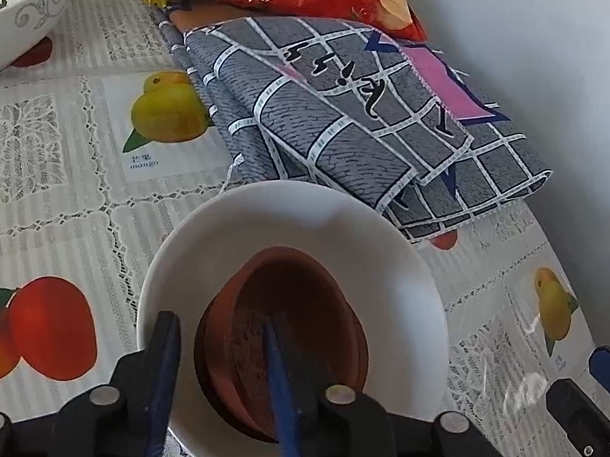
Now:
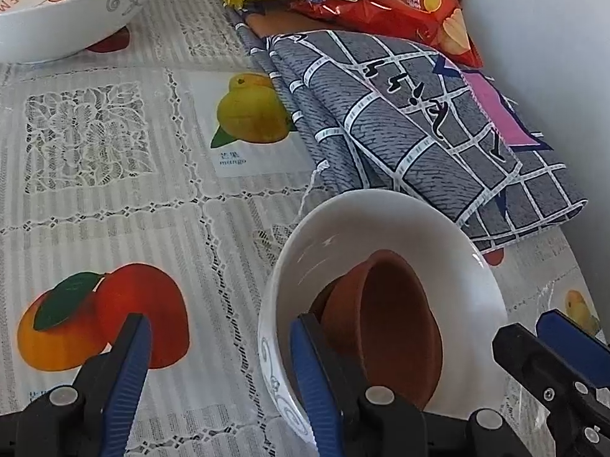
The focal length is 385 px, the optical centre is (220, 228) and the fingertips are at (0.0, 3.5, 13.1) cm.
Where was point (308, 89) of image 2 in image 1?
[219, 80]
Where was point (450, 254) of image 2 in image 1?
[367, 242]
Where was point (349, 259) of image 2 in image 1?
[241, 258]
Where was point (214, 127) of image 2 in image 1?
[128, 131]
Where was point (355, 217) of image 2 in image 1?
[245, 212]
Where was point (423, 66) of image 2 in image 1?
[354, 44]
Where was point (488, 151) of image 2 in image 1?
[433, 127]
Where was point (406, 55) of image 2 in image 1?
[334, 34]
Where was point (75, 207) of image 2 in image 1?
out of view
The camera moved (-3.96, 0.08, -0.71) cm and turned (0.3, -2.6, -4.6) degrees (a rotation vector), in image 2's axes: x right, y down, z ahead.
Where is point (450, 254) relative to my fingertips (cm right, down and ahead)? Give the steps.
Match in image 1: (367, 242)
Lens distortion: too large to triangulate
Depth by eye ~ 16.4 cm
Right of the camera ~ 11.3 cm
Down from the camera ~ 1.3 cm
From the fingertips = (right, down, depth) - fingertips = (11.3, 1.3, 16.4) - (0.0, 3.5, 13.1) = (11.3, -2.2, 3.3) cm
Is that point where the fingertips would close? no
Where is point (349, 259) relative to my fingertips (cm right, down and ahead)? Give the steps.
Match in image 1: (241, 258)
Lens distortion: small
Without the rotation = (241, 258) rotated by (-0.3, 2.6, 4.6) degrees = (256, 262)
Parallax in x = 256 - 349 = -93 px
Pixels from centre = 256 - 220 = 36 px
Depth = (focal length * move right - pixels from centre * move ahead) / parallax = (385 * (-3.96) - 36 * (-0.71)) / (-93) = (-1524.6 - (-25.56)) / (-93) = -1499.04 / (-93) = 16.1 cm
Right of the camera ~ 5.6 cm
Down from the camera ~ 1.4 cm
From the fingertips = (right, down, depth) - fingertips = (5.6, 1.4, 16.1) - (0.0, 3.5, 13.1) = (5.6, -2.1, 3.0) cm
Is that point where the fingertips would close? no
